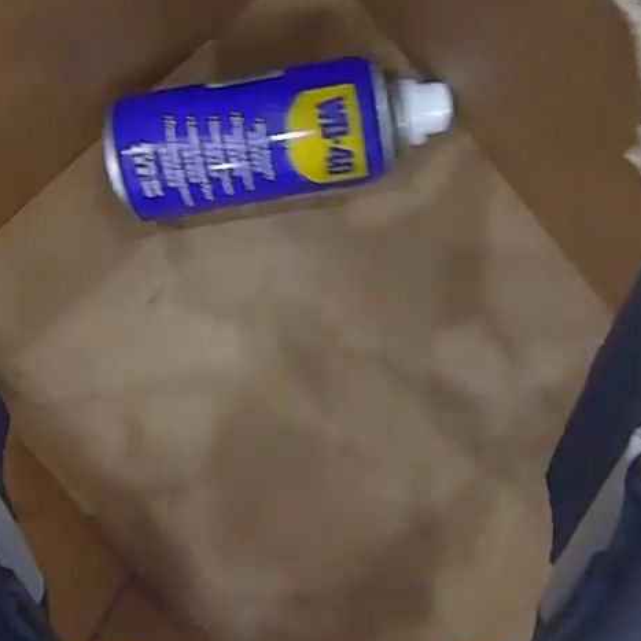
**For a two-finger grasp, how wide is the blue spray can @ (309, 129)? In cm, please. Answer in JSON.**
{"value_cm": 4.0}

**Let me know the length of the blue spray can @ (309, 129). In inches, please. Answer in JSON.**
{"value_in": 4.6}

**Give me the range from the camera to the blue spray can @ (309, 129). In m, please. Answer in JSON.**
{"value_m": 0.214}

